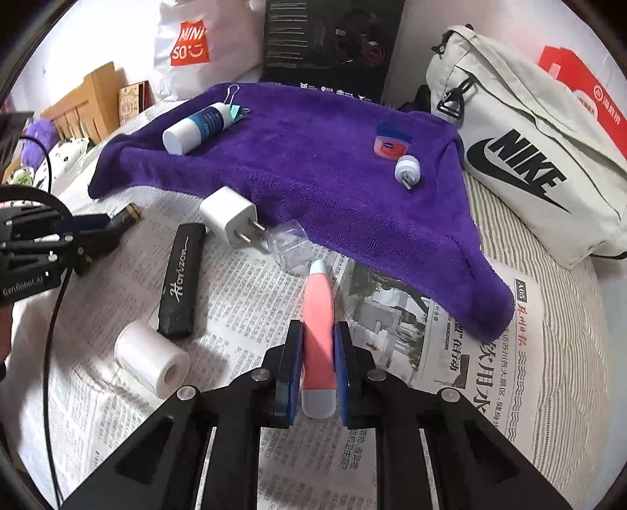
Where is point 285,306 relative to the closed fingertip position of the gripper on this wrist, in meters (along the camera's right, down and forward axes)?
(-0.020, -0.014, 0.006)

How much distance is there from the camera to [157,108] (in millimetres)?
309

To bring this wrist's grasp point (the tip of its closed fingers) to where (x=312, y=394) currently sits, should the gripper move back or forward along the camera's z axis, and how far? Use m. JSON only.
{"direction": "back", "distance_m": 0.028}

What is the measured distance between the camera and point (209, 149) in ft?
0.687

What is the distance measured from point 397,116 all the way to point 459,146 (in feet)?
0.273

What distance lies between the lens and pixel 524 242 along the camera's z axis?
0.646 ft

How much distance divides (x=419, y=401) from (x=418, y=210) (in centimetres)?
15.8

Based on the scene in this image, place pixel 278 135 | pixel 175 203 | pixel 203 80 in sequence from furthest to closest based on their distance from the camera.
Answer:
pixel 203 80 → pixel 278 135 → pixel 175 203

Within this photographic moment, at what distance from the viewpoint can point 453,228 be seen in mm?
142

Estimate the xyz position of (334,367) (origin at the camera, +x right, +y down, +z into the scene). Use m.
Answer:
(0.008, 0.047, 0.106)

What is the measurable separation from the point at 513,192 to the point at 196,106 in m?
0.409

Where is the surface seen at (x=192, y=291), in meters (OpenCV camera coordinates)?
(-0.072, 0.014, 0.124)

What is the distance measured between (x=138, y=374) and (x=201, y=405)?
4.6cm

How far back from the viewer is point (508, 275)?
15.6 centimetres

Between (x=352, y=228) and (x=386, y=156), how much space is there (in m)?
0.133

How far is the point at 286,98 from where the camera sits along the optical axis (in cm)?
26.2

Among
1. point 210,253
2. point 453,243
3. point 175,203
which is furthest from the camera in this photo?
point 175,203

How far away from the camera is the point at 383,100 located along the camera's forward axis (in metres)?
0.317

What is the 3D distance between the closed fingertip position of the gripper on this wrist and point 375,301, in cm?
3.9

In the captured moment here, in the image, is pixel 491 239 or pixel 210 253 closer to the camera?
pixel 210 253

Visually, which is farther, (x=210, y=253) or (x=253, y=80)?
(x=253, y=80)

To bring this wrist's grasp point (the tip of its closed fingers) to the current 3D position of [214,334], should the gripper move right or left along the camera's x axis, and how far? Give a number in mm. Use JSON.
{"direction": "left", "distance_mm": 59}

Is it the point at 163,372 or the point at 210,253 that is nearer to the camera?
the point at 163,372

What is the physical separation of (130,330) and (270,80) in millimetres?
426

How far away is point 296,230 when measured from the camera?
14.3cm

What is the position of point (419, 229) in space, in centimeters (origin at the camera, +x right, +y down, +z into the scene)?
(5.7, -2.1, 12.7)

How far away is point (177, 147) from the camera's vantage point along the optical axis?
0.185 meters
